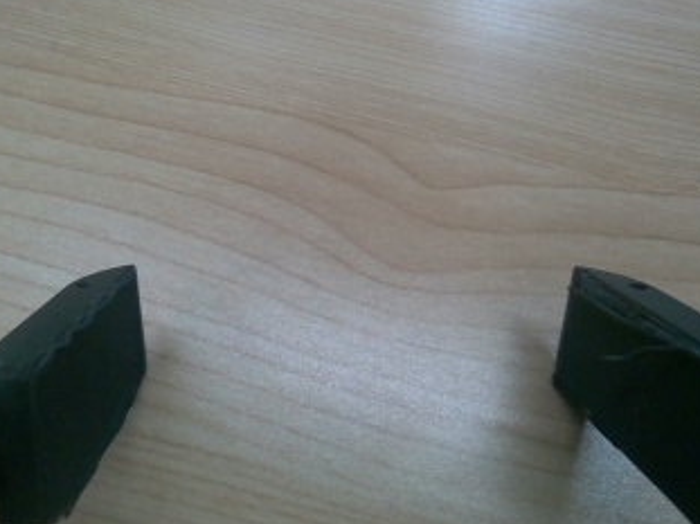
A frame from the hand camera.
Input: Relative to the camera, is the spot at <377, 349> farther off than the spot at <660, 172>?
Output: no
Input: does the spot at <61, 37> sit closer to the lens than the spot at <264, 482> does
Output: no
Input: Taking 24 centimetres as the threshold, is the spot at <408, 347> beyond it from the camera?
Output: no
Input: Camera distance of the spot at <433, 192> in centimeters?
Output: 12.4 centimetres
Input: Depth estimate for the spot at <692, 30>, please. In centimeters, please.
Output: 16.0 centimetres
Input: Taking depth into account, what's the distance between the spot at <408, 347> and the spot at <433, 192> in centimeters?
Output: 4.1 centimetres
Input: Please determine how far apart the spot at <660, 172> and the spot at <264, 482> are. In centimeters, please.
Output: 12.3 centimetres
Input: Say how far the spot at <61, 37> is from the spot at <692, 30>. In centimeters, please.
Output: 19.3 centimetres
